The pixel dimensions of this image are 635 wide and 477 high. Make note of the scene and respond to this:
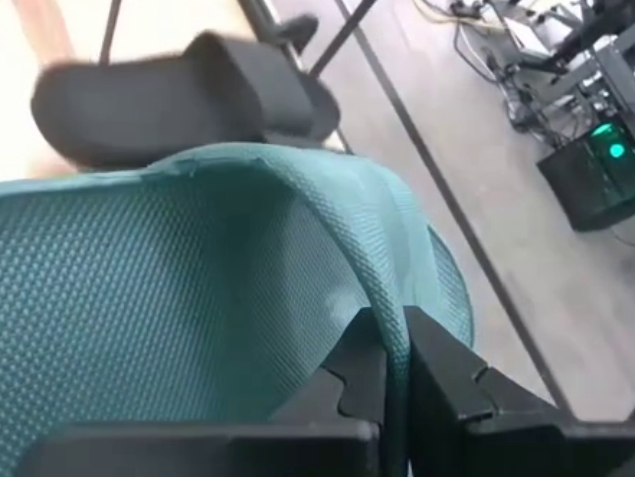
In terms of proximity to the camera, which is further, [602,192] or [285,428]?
[602,192]

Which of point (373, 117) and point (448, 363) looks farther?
point (373, 117)

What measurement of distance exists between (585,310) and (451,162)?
39.49 inches

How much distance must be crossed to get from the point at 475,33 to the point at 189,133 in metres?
3.048

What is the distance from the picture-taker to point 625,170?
2339 mm

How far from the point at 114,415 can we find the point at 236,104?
0.265 m

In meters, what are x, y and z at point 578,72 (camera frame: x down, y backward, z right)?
(-0.968, -2.644, 1.523)

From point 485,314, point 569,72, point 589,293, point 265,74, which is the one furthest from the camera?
point 569,72

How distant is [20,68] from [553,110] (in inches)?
118.10

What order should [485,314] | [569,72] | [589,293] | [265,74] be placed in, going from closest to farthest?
[265,74] → [485,314] → [589,293] → [569,72]

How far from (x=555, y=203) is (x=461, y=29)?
1220 mm

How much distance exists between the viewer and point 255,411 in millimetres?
136

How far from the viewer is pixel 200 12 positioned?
1.638ft

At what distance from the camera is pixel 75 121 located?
29.3 cm

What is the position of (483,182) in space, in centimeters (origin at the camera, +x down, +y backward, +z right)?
(-27.7, -226.8, 81.8)

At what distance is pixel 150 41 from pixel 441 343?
0.455 metres

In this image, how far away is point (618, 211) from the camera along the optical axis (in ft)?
7.938

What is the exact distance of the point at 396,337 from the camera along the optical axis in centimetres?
8.4

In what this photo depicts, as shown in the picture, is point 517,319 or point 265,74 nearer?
point 265,74

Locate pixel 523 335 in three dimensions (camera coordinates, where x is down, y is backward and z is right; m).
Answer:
(0.410, -1.934, 0.876)

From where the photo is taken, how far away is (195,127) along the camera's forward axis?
0.337 m

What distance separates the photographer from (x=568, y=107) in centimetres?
276.9

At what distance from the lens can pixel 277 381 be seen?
0.136m
